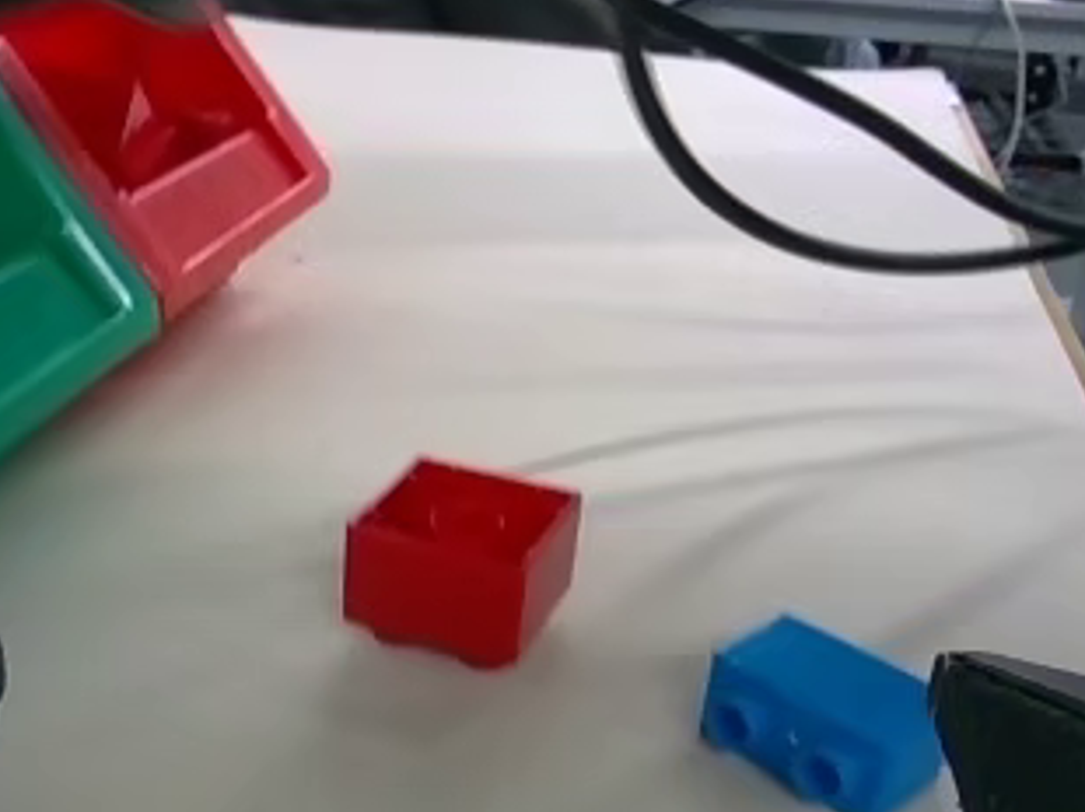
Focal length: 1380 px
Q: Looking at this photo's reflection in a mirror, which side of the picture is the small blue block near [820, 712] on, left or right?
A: Left
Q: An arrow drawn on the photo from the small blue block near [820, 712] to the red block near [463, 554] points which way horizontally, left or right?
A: Left
